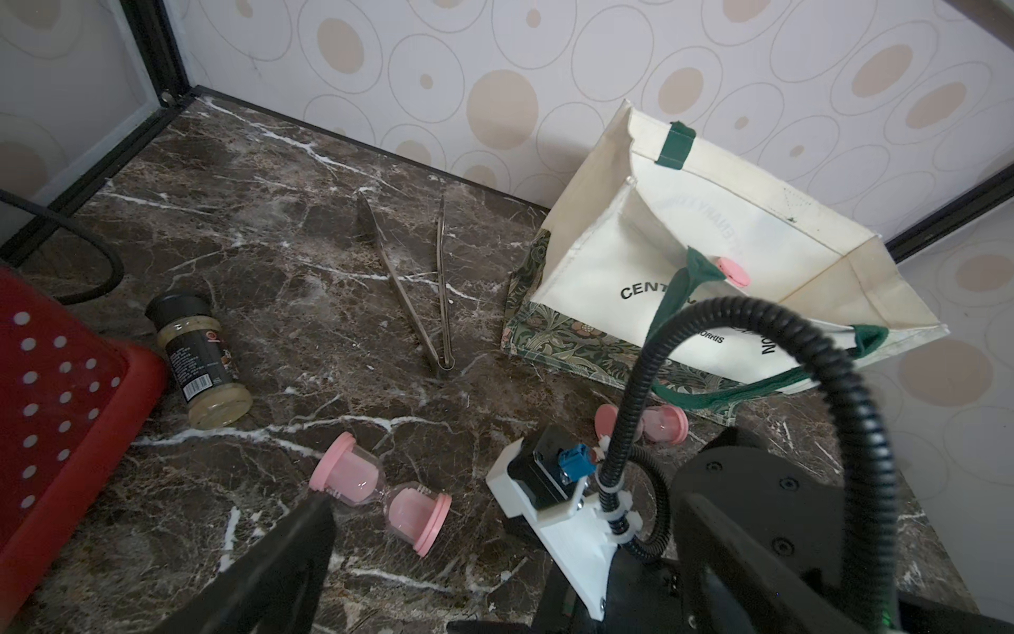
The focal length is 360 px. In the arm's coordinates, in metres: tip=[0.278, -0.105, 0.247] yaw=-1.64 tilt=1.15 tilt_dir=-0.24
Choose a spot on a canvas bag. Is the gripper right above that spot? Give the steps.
Canvas bag: at (631, 262)
Where the gripper would land: (390, 574)
Gap right in the image ≈ 0.148 m
Gap up in the image ≈ 0.205 m
Image right, in the arm's axes = (cos(yaw), sin(yaw)) = (cos(-1.64), sin(-1.64)) = (-0.069, -0.998)
Image up, in the arm's axes = (-sin(yaw), cos(yaw)) = (0.998, -0.069)
Move = gap right × image right + gap up × image up = 0.148 × (-0.069, -0.998) + 0.205 × (0.998, -0.069) = (0.194, -0.162) m
Goal = tip + move = (0.278, -0.105) + (0.194, -0.162) = (0.472, -0.267) m
Distance to move = √(0.194² + (-0.162)²) = 0.253 m
Lined up (within 0.02 m)? 0.253 ≥ 0.02, so no
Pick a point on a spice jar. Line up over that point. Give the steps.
Spice jar: at (202, 366)
Where the gripper would land: (390, 574)
Gap right in the image ≈ -0.165 m
Gap up in the image ≈ 0.118 m
Image right, in the arm's axes = (cos(yaw), sin(yaw)) = (cos(-1.64), sin(-1.64)) = (-0.069, -0.998)
Image up, in the arm's axes = (-sin(yaw), cos(yaw)) = (0.998, -0.069)
Move = gap right × image right + gap up × image up = -0.165 × (-0.069, -0.998) + 0.118 × (0.998, -0.069) = (0.129, 0.157) m
Goal = tip + move = (0.278, -0.105) + (0.129, 0.157) = (0.407, 0.052) m
Distance to move = √(0.129² + 0.157²) = 0.203 m
Lined up already (within 0.02 m)? 0.203 ≥ 0.02, so no
